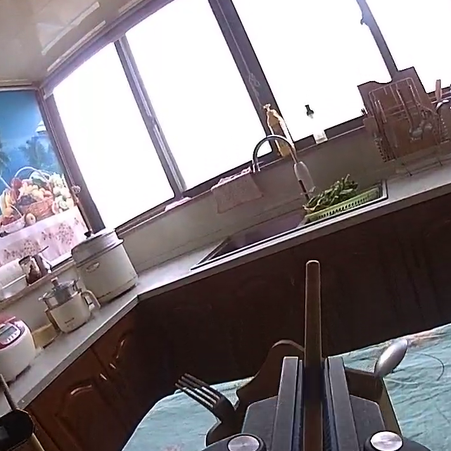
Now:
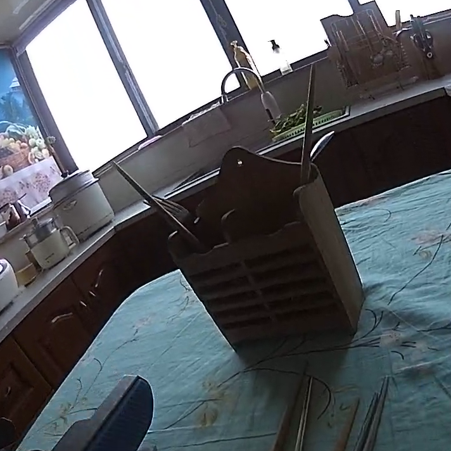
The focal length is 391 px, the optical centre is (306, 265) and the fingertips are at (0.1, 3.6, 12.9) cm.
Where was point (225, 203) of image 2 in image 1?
[266, 388]
